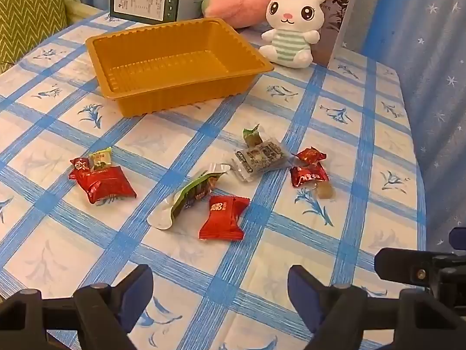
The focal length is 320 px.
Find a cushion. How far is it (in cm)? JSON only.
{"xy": [23, 12], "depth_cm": 101.5}
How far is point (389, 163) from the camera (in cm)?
49.0
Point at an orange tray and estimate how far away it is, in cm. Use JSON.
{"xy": [150, 69], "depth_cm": 56.9}
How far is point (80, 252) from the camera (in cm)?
32.7
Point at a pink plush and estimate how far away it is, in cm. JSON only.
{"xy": [239, 0], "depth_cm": 65.9}
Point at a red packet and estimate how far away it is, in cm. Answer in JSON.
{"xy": [225, 208], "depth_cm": 36.0}
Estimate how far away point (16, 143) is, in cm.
41.4
